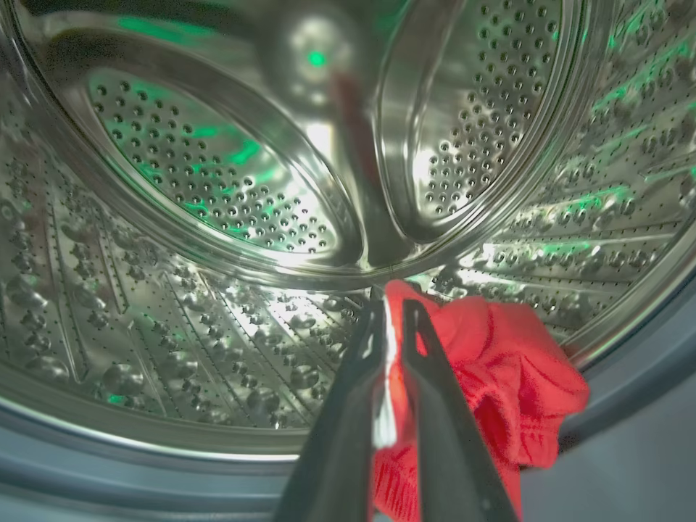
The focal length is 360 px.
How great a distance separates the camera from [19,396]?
6.78 inches

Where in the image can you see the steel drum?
(183, 180)

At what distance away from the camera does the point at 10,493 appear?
0.145 meters

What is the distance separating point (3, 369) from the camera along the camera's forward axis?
0.573 ft

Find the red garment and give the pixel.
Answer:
[503, 362]

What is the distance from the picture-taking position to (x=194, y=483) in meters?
0.180

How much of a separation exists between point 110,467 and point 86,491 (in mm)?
13

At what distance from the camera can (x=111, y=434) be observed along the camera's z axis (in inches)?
7.22

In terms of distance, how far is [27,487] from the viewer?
0.150 meters

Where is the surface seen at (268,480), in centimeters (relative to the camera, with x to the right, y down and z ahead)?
(-4.0, 11.1, 18.6)

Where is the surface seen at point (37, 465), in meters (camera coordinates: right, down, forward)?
(-0.128, 0.085, 0.157)

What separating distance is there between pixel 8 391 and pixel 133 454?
0.199 ft

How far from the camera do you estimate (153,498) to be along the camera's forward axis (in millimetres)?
169

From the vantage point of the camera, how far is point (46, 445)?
16.5 cm
